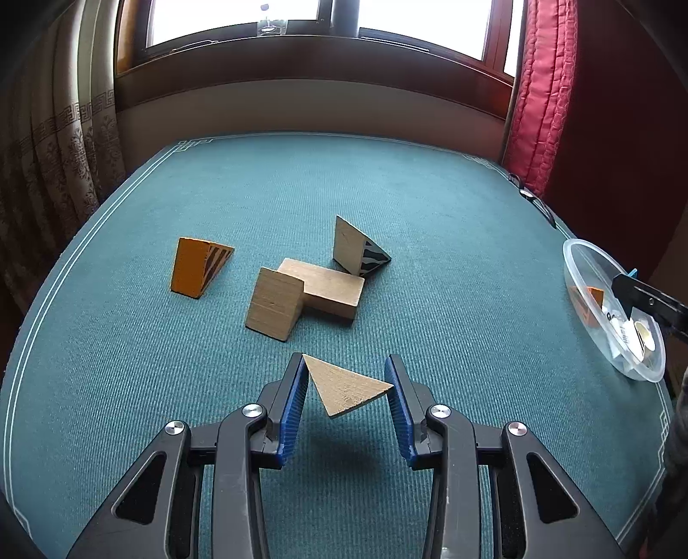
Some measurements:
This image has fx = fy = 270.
Between the surface at 348,201 and the surface at 473,280, the one that lies farther from the camera is the surface at 348,201.
The direct distance between the surface at 554,192 and the surface at 388,446 works out to 23 inches.
Seen from the camera, the surface at 479,250 lies further off than the surface at 388,446 by about 5 inches.
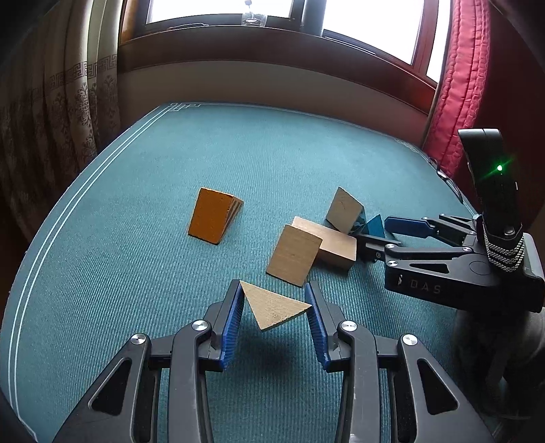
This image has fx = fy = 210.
Between the surface at 210,59 and the surface at 176,336, the one that lies farther from the camera is the surface at 210,59.
The direct distance between the surface at 214,161 and the surface at 176,336 works out to 9 inches.
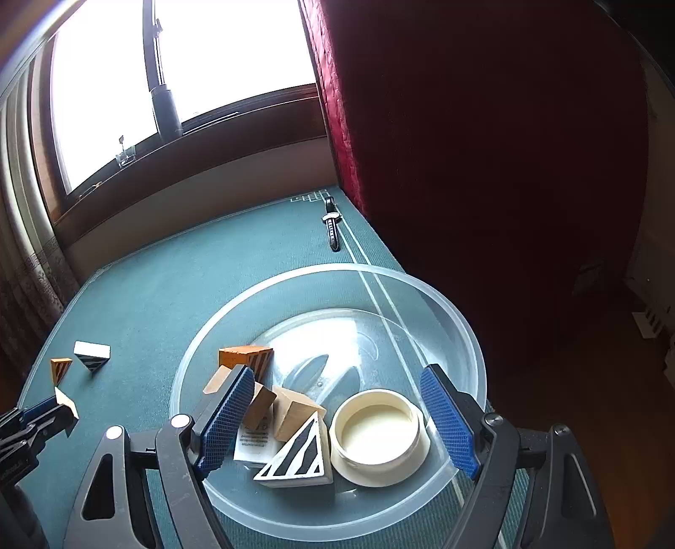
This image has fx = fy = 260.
Between the surface at 551,373 and the surface at 307,443, the one that lies farther from the camera is the surface at 551,373.
The direct distance between the surface at 332,444 and the surface at 219,143 works out to 26 inches.
